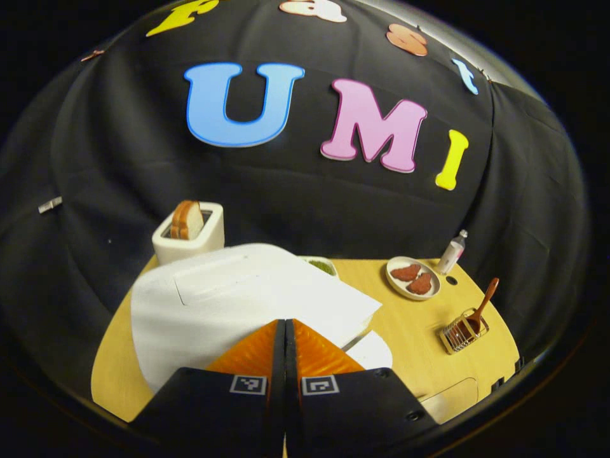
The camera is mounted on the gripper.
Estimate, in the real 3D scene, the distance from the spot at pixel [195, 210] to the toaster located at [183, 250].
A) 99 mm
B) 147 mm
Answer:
A
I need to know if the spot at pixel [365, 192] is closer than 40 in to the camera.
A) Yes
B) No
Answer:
A
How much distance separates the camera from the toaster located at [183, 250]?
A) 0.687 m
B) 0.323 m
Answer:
B
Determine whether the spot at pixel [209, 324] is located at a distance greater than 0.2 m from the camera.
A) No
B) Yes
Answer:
A
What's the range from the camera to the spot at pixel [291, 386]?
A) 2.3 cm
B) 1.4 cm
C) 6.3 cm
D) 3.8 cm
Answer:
C
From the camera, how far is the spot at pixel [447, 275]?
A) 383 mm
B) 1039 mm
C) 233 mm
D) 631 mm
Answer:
D
